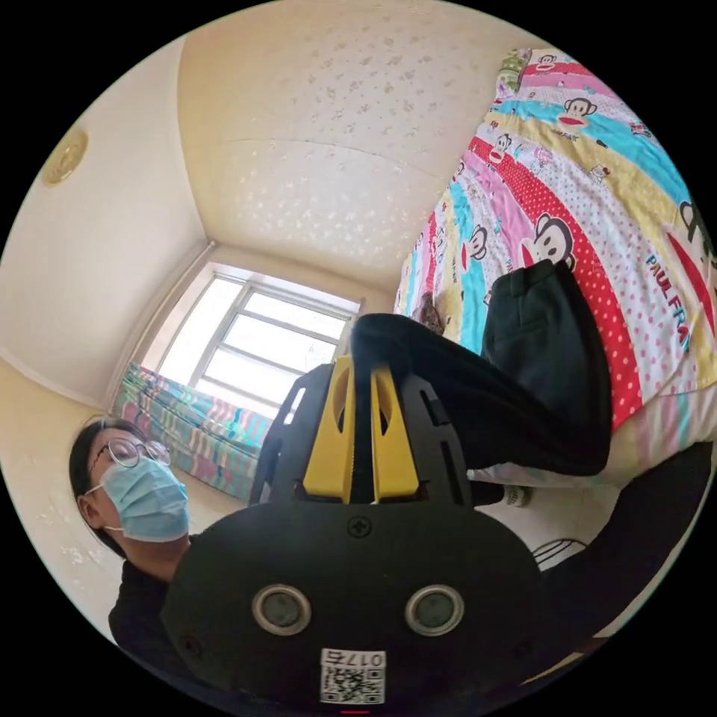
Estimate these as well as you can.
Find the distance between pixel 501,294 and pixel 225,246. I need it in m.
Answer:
2.97 metres
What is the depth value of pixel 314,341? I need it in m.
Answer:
2.13 metres
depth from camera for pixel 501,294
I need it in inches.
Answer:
14 inches
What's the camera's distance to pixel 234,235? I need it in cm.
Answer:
192 centimetres
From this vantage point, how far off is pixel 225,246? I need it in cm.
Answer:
209 centimetres
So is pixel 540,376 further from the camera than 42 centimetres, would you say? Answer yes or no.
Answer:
no
